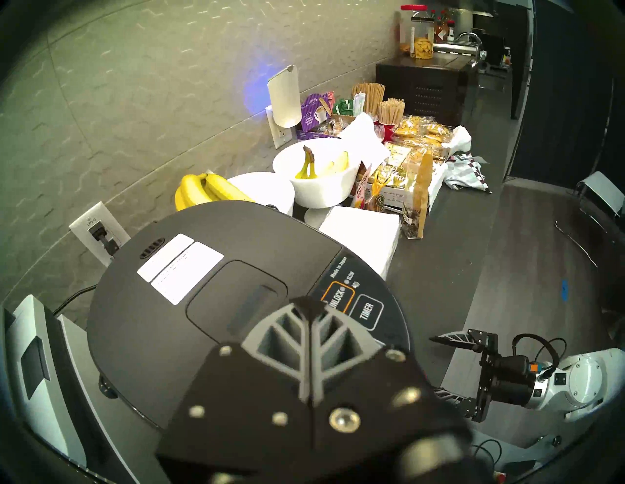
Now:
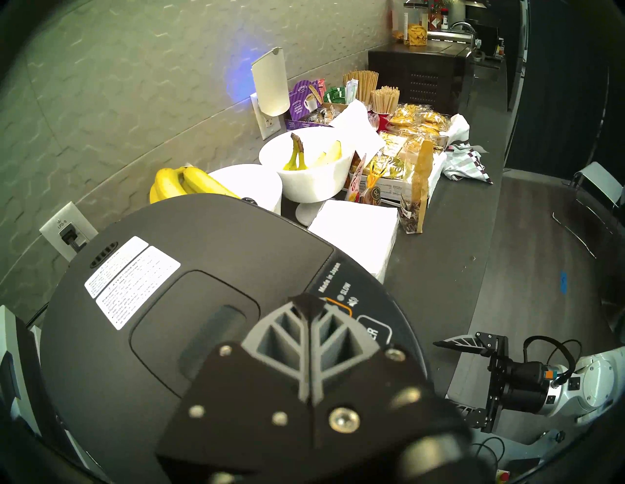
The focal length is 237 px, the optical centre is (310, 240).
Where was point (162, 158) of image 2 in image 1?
[186, 164]
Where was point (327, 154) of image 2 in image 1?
[335, 163]
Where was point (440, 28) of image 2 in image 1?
[446, 40]
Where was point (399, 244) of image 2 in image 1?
[400, 249]
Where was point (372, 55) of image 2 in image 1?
[380, 68]
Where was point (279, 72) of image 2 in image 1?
[293, 88]
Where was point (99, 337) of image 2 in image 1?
[156, 311]
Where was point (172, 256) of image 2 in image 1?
[216, 249]
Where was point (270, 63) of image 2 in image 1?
[285, 79]
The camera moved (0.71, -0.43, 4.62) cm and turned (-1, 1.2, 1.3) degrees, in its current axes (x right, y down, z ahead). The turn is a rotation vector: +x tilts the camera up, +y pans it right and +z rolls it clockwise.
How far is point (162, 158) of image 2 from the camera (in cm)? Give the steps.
Same point in image 1: (186, 164)
Lens distortion: too large to triangulate
Estimated depth ≈ 43.7 cm
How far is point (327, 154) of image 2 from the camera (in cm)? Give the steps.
Same point in image 1: (335, 163)
Lens distortion: small
Without the rotation = (335, 163) rotated by (1, -1.2, -1.3) degrees = (328, 158)
Disparity in y = 158 - 154 = 4 px, too small to triangulate
Estimated depth ≈ 58.2 cm
